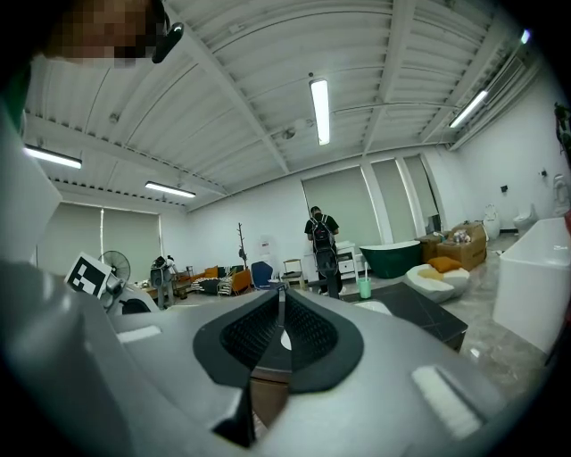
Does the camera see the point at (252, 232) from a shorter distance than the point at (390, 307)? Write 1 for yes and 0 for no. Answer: 0
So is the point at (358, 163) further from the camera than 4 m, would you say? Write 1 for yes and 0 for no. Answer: 0
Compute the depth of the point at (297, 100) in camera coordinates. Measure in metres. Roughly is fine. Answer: 1.4 m
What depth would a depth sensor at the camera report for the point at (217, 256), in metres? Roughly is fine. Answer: 3.8 m
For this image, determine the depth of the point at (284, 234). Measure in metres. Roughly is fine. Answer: 3.3 m
